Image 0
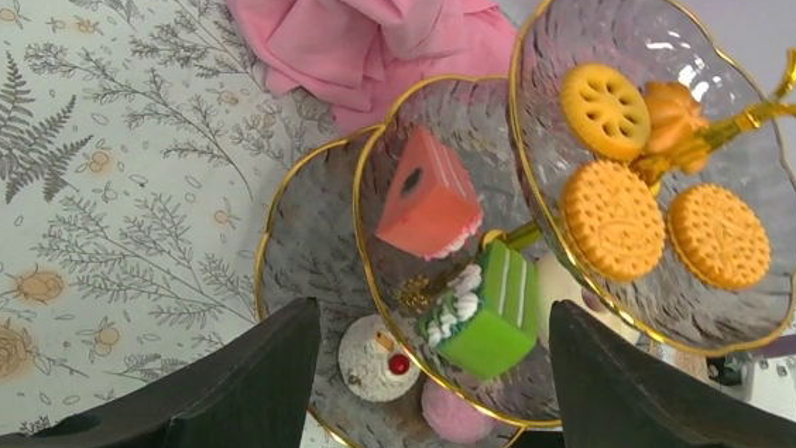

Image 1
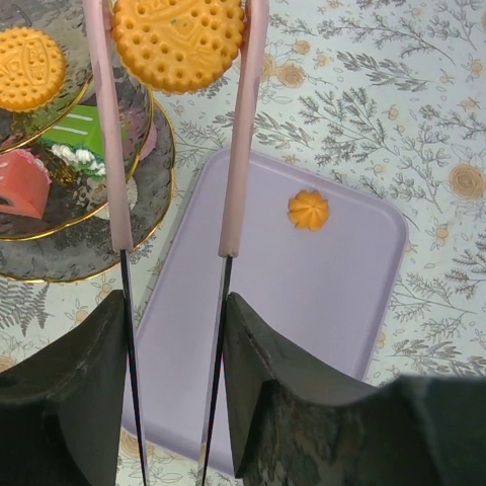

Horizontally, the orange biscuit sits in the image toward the left.
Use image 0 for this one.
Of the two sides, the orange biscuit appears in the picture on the right.
